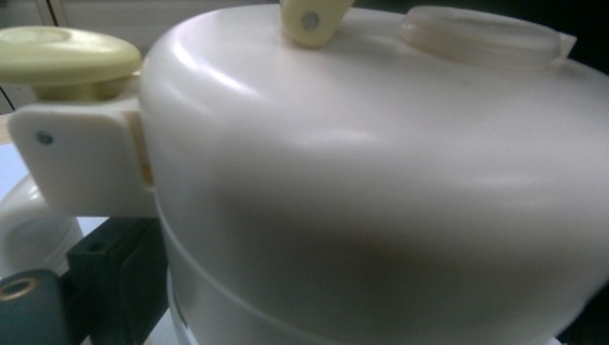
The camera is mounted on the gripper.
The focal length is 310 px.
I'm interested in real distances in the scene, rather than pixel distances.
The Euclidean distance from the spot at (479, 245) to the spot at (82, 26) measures 1398 millimeters.
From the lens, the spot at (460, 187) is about 41 millimeters away.
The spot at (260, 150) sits 42 millimeters from the camera.
